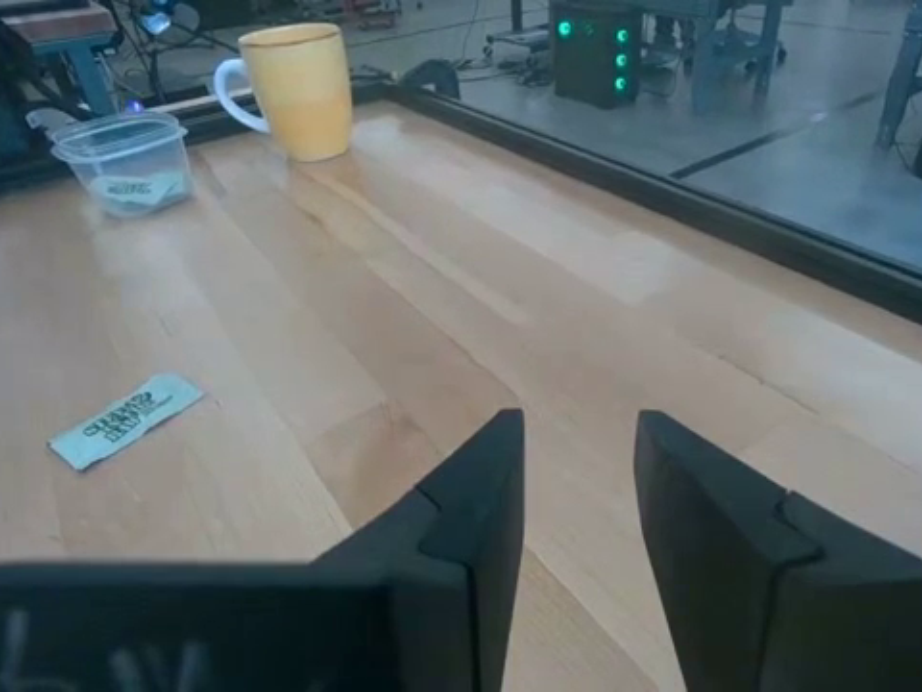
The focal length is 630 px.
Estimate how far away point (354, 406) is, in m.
0.302
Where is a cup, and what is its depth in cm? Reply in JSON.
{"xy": [292, 64], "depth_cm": 51.2}
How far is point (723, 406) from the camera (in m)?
0.287
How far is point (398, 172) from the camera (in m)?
0.544
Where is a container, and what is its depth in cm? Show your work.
Pixel: (121, 150)
Edges: (116, 116), (127, 215)
Size in the image = √((127 - 116)² + (215 - 116)²) = 100 px
Physical size ≈ 7.9 cm
Depth = focal length · physical size / size in the image = 630 · 7.9 / 100 = 49.8 cm
